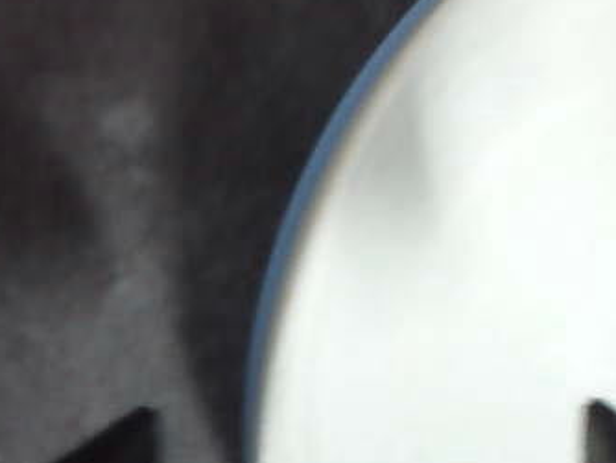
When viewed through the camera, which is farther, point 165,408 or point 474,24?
point 165,408

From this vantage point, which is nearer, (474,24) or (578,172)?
(474,24)

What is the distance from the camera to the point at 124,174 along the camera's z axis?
6.17 inches

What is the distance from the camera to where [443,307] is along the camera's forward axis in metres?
0.157

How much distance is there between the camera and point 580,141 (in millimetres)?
164

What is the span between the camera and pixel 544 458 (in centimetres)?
18.0

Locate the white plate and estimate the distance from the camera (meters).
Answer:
(600,262), 0.175 meters

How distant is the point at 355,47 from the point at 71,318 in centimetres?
7.5

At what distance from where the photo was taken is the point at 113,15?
0.151 meters

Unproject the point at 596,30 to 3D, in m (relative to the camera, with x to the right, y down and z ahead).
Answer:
(0.055, -0.038, 0.156)

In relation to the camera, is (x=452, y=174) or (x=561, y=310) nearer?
(x=452, y=174)

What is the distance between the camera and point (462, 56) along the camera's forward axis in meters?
0.143

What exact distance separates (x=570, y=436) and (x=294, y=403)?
0.241 ft

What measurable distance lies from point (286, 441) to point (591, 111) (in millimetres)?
87

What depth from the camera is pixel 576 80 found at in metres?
0.158

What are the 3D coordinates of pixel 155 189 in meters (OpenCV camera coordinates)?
(-0.028, -0.008, 0.159)

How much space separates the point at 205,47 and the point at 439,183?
0.050 metres

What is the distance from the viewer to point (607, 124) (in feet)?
0.545
